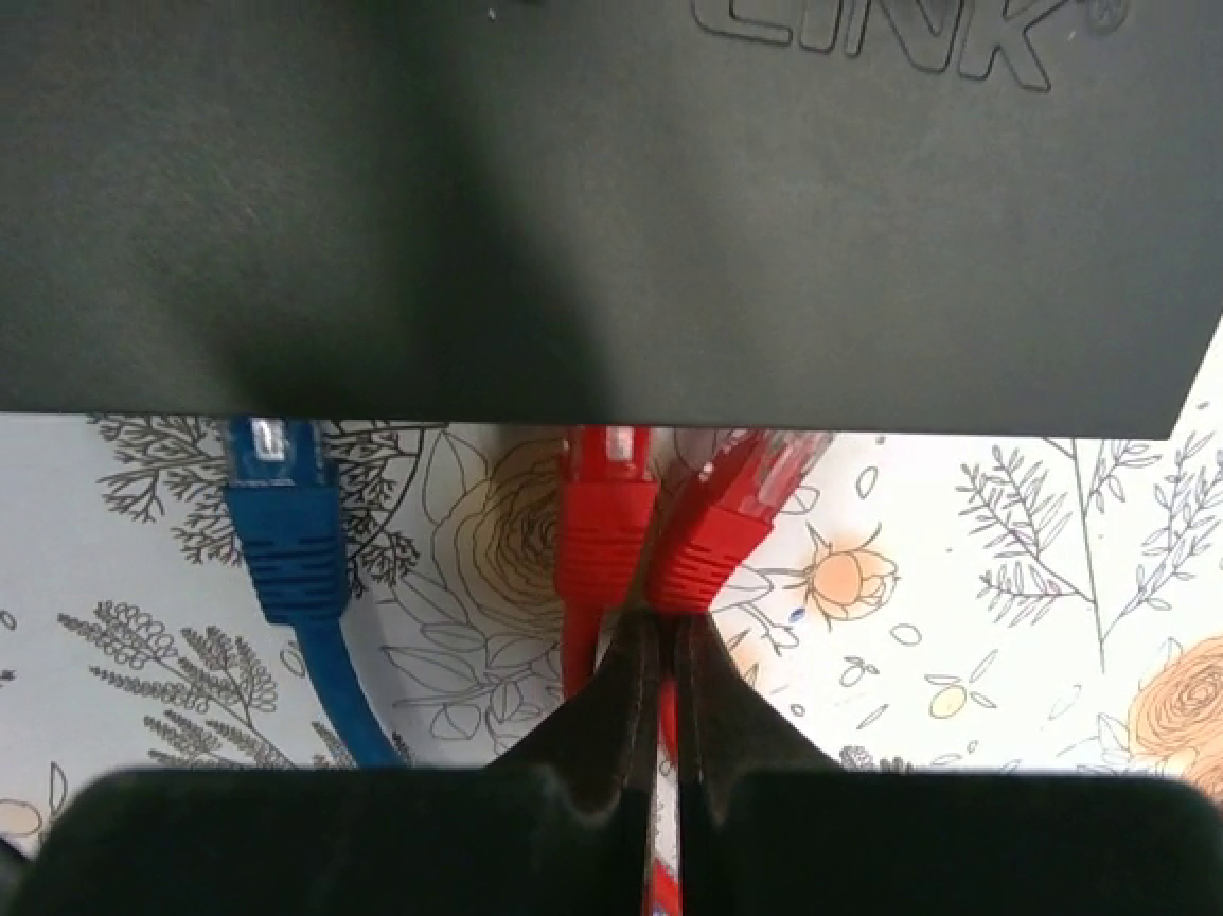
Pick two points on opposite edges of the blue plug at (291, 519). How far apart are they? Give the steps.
Real size: about 1.4 cm
Edge pixels: (236, 525), (339, 515)
Size in pixels = sqrt((339 - 236)^2 + (525 - 515)^2) = 103 px
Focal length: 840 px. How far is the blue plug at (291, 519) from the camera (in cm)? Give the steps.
Depth = focal length * real size / size in pixels = 840 * 1.4 / 103 = 11.4 cm
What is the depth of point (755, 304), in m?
0.101
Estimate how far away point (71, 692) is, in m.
0.129
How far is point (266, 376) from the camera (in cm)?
9.6
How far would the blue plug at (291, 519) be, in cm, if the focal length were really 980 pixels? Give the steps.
Depth = focal length * real size / size in pixels = 980 * 1.4 / 103 = 13.3 cm
